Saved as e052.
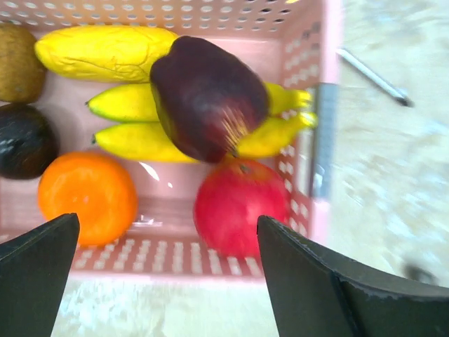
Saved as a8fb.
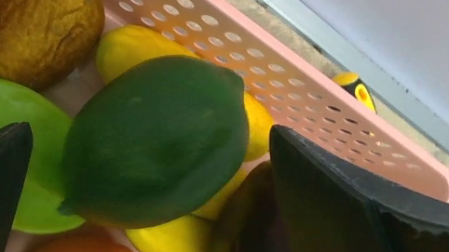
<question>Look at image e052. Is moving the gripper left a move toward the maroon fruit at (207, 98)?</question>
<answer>no</answer>
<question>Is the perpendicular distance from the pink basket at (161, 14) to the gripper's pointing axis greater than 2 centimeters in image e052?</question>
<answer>yes</answer>
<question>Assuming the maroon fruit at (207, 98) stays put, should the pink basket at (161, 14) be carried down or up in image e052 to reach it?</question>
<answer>down</answer>
